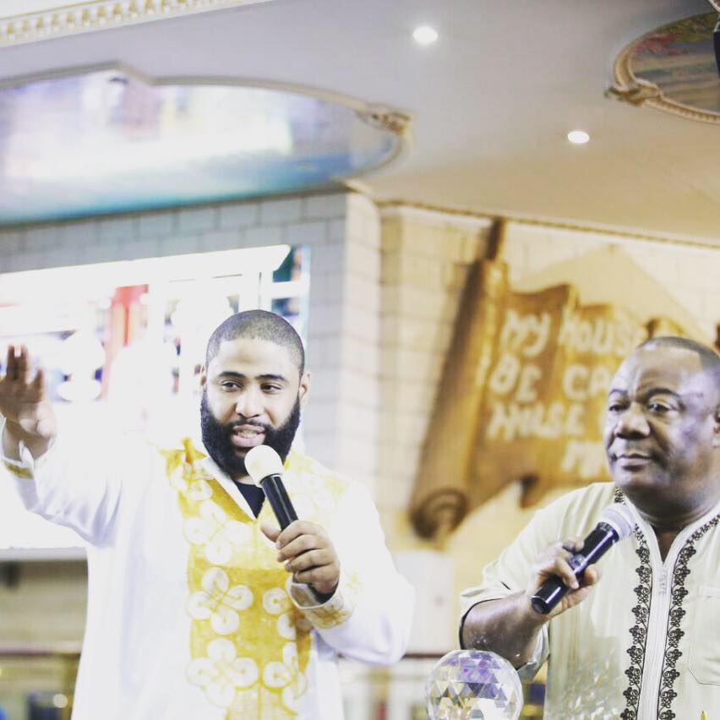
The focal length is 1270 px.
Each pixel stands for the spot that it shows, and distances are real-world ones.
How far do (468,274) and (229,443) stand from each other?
5.40 metres

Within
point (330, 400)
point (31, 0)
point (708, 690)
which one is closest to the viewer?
point (708, 690)

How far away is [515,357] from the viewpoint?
750cm

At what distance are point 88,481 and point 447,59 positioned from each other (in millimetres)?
3914

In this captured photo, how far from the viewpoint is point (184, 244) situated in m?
7.84

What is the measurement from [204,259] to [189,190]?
0.42m

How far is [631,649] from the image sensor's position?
2182 mm

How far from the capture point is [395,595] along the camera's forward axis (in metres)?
2.34

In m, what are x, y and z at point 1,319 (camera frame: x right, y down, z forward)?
(-2.27, -0.26, 8.08)

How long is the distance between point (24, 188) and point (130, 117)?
1.47 metres

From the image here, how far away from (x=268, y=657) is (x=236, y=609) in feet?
0.33

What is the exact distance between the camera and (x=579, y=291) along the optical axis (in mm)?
7629

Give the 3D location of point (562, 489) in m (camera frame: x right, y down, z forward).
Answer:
(1.17, 0.75, 7.39)

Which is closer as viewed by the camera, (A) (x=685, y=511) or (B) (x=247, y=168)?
(A) (x=685, y=511)

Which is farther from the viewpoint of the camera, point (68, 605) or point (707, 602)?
point (68, 605)

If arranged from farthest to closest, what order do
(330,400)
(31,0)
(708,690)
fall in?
(330,400) > (31,0) > (708,690)

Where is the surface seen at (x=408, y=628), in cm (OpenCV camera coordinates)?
(9, 50, 238)

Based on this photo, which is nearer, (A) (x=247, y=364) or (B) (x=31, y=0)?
(A) (x=247, y=364)

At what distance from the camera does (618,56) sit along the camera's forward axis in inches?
220

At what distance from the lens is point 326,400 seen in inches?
284

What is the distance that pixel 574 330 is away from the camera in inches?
298

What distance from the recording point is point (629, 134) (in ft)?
21.2

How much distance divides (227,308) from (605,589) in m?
5.35
